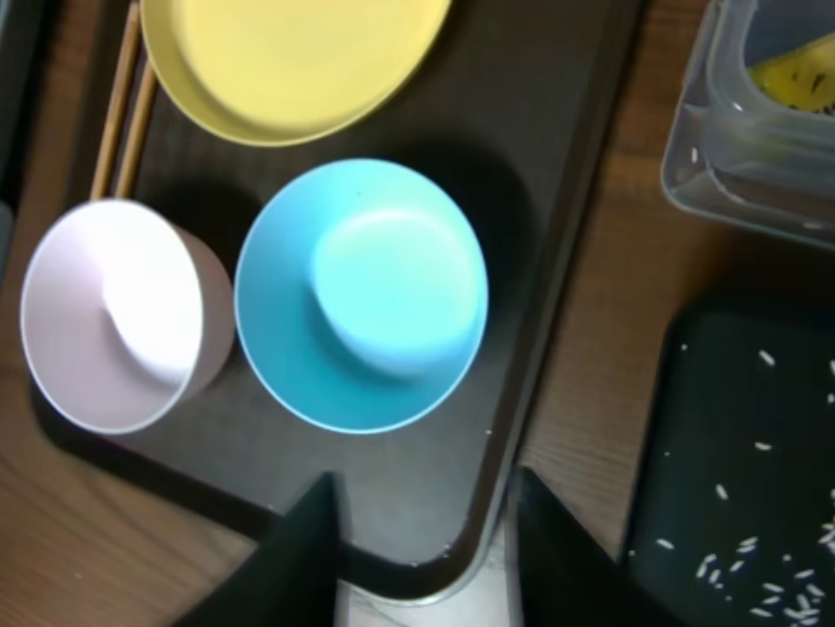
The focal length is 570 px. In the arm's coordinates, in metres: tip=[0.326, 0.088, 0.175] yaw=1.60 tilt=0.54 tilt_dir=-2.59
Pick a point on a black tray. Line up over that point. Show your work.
Black tray: at (493, 122)
Where the gripper would land: (526, 398)
Error right in the image ≈ -0.016 m
Error up in the image ≈ 0.134 m
Image right, in the arm's axes = (cos(yaw), sin(yaw)) = (cos(1.60), sin(1.60)) = (-0.029, 1.000)
Image up, in the arm's axes = (-sin(yaw), cos(yaw)) = (-1.000, -0.029)
Move = error right × image right + error up × image up = -0.016 × (-0.029, 1.000) + 0.134 × (-1.000, -0.029) = (-0.134, -0.020) m
Goal = tip + move = (0.326, 0.088) + (-0.134, -0.020) = (0.192, 0.068) m
Distance to move = √((-0.134)² + (-0.020)²) = 0.135 m
Lined up before the move (within 0.02 m)? 0.135 ≥ 0.02, so no
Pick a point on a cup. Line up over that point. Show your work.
Cup: at (126, 307)
Where the gripper would land: (526, 398)
Error right in the image ≈ -0.239 m
Error up in the image ≈ 0.045 m
Image right, in the arm's axes = (cos(yaw), sin(yaw)) = (cos(1.60), sin(1.60)) = (-0.029, 1.000)
Image up, in the arm's axes = (-sin(yaw), cos(yaw)) = (-1.000, -0.029)
Move = error right × image right + error up × image up = -0.239 × (-0.029, 1.000) + 0.045 × (-1.000, -0.029) = (-0.038, -0.240) m
Goal = tip + move = (0.326, 0.088) + (-0.038, -0.240) = (0.288, -0.152) m
Distance to move = √((-0.038)² + (-0.240)²) = 0.243 m
Lined up before the move (within 0.02 m)? 0.243 ≥ 0.02, so no
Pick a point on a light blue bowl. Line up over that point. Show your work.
Light blue bowl: at (360, 270)
Where the gripper would land: (526, 398)
Error right in the image ≈ -0.085 m
Error up in the image ≈ 0.063 m
Image right, in the arm's axes = (cos(yaw), sin(yaw)) = (cos(1.60), sin(1.60)) = (-0.029, 1.000)
Image up, in the arm's axes = (-sin(yaw), cos(yaw)) = (-1.000, -0.029)
Move = error right × image right + error up × image up = -0.085 × (-0.029, 1.000) + 0.063 × (-1.000, -0.029) = (-0.061, -0.087) m
Goal = tip + move = (0.326, 0.088) + (-0.061, -0.087) = (0.265, 0.001) m
Distance to move = √((-0.061)² + (-0.087)²) = 0.106 m
Lined up before the move (within 0.02 m)? 0.106 ≥ 0.02, so no
